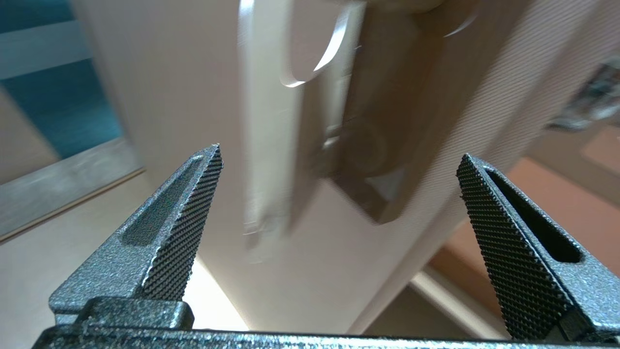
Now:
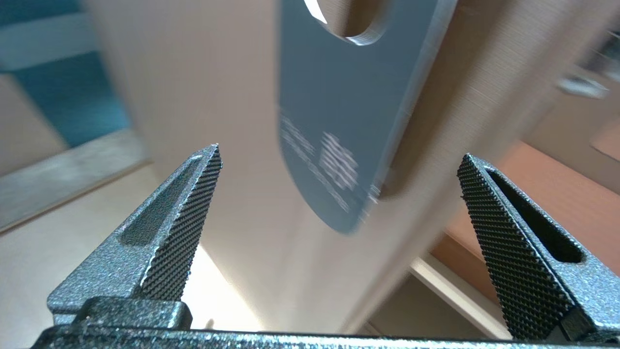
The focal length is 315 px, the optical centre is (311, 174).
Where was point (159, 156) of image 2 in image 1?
[153, 166]
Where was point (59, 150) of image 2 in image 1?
[51, 160]
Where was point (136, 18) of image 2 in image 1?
[131, 33]
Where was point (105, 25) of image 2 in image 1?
[99, 37]
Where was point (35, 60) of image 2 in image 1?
[26, 69]
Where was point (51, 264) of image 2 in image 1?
[43, 277]
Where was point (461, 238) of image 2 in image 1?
[459, 249]
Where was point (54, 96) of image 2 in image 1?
[46, 105]
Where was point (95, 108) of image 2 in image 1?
[88, 117]
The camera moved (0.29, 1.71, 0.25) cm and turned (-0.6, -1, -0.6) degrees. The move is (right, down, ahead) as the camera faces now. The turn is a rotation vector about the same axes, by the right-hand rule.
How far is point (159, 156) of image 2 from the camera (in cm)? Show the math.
Same point in image 1: (153, 166)
Lens distortion: small
With the camera's turn undone = (153, 166) rotated by (0.6, 1, 0.6) degrees = (160, 161)
Disparity in y = 161 - 156 = 5 px, too small to triangulate
Estimated depth ≈ 98.6 cm
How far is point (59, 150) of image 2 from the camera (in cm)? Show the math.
Same point in image 1: (51, 160)
Lens distortion: small
With the camera's turn undone = (51, 160) rotated by (0.6, 1, 0.6) degrees = (60, 154)
Disparity in y = 154 - 150 = 4 px, too small to triangulate
Estimated depth ≈ 127.0 cm
